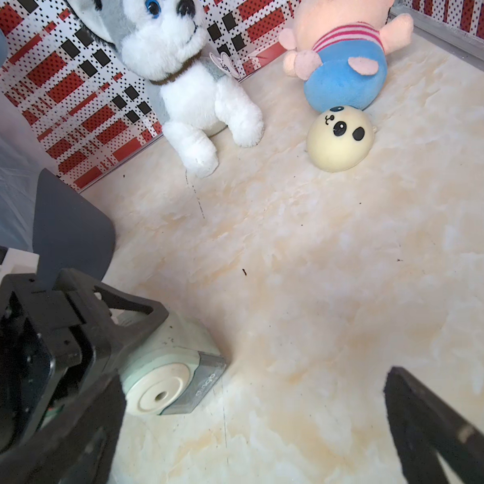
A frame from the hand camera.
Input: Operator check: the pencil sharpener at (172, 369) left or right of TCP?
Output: Left.
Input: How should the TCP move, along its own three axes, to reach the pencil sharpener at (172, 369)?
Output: Left 0.058 m, down 0.078 m and forward 0.071 m.
